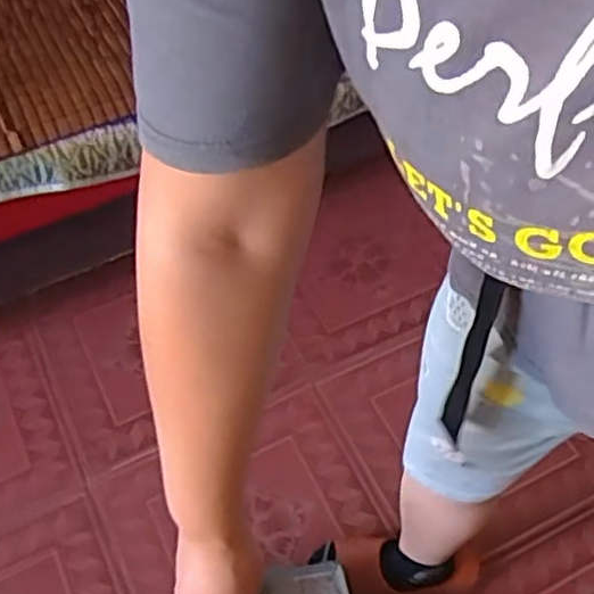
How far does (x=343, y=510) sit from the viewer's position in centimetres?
111.1

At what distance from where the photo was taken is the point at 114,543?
1.096 meters

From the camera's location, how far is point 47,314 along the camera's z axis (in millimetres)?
1381

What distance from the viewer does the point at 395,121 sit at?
276mm

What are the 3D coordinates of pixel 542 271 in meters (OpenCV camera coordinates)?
(0.087, -0.009, 0.264)

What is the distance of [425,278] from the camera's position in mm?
1332

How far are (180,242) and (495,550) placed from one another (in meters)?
0.904

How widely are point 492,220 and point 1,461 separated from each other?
1.141 meters

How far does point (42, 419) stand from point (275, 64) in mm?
1078

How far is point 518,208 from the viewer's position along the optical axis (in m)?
0.249

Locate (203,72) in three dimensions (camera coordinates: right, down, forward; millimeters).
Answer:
(-35, -84, 296)

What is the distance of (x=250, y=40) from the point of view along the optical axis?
286 mm

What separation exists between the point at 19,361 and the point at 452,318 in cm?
95.3

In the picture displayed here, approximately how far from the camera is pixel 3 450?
4.043 feet

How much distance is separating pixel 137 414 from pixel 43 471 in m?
0.167

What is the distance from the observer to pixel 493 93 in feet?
0.765

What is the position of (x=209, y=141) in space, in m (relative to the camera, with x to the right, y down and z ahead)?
(-0.034, -0.061, 0.311)
